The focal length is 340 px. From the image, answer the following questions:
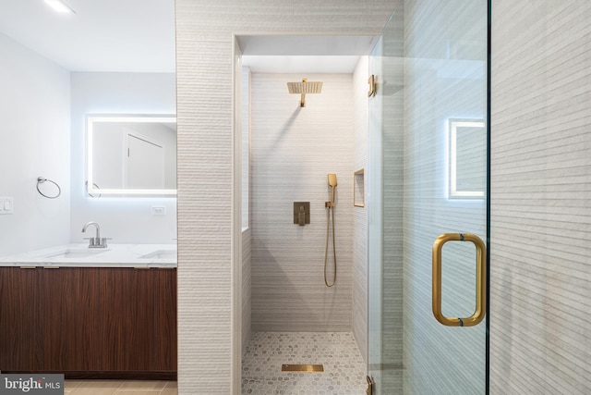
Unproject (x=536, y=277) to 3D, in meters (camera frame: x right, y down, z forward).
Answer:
(0.56, 0.19, 0.78)

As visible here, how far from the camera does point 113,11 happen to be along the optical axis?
201cm

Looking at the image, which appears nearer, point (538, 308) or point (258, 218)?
point (538, 308)

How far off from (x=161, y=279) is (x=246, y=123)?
1.39m

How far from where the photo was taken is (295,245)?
3.06 metres

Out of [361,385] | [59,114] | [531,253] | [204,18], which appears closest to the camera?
[531,253]

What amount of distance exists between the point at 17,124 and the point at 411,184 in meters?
2.75

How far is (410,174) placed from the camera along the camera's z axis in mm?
1161

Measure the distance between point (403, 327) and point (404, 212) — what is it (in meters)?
0.43

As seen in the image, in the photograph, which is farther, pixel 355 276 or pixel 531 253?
pixel 355 276

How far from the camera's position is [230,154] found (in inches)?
67.1

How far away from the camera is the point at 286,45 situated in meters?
1.80

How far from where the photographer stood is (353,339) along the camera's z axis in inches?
113

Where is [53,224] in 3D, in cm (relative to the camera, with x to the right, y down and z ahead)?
(-196, 22, 272)

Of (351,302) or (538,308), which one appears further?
(351,302)

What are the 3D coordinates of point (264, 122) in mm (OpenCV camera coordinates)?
(-279, -676, 3043)

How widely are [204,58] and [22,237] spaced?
1999 millimetres

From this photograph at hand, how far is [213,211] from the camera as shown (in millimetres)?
1706

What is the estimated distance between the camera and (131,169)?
9.48 feet

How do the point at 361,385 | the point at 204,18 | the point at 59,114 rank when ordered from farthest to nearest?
the point at 59,114
the point at 361,385
the point at 204,18

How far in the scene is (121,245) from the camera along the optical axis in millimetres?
2824

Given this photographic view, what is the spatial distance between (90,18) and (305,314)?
108 inches

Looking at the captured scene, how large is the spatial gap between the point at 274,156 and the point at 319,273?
113 centimetres
